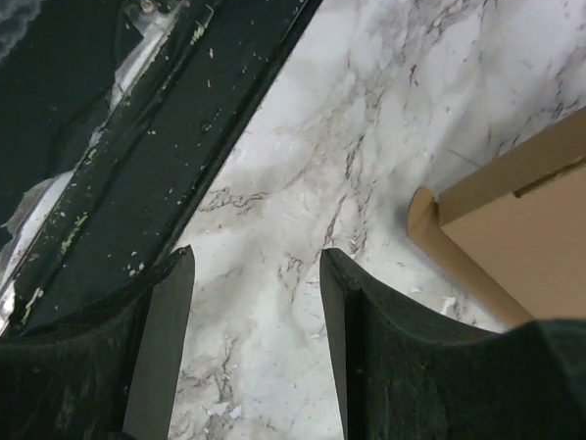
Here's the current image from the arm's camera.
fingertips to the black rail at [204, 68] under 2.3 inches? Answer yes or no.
No

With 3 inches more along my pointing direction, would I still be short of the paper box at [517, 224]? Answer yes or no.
No

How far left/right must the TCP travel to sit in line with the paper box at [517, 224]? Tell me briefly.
Something like 5.2 inches right.

